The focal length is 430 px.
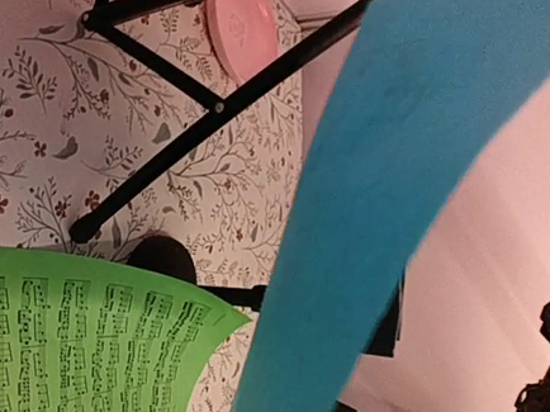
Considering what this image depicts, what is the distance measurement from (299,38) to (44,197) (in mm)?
707

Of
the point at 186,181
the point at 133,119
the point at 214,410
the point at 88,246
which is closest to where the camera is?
the point at 88,246

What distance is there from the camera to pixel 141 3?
0.951 feet

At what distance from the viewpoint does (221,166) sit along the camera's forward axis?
546 mm

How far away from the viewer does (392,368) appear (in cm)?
80.1

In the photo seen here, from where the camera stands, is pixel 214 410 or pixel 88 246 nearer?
pixel 88 246

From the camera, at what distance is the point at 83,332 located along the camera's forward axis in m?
0.32

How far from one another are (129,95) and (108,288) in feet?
0.59

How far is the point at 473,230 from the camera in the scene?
76.7cm

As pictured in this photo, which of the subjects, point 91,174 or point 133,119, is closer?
point 91,174

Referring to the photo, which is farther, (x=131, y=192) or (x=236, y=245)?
(x=236, y=245)

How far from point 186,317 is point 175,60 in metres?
0.28

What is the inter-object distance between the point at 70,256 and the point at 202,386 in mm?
268

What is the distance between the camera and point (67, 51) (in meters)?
0.31

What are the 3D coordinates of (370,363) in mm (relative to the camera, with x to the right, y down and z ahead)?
(197, 312, 818)

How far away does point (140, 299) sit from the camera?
1.174 feet

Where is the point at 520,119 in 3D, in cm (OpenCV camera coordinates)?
(48.0, -17.3, 74.6)

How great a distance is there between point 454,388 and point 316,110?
62.8 cm

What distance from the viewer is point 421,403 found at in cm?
77.2

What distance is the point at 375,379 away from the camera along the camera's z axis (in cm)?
81.1

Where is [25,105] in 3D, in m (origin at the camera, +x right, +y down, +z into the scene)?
(-0.178, -0.076, 0.273)

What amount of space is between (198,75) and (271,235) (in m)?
0.30

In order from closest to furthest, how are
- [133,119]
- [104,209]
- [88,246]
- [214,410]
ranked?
[104,209]
[88,246]
[133,119]
[214,410]
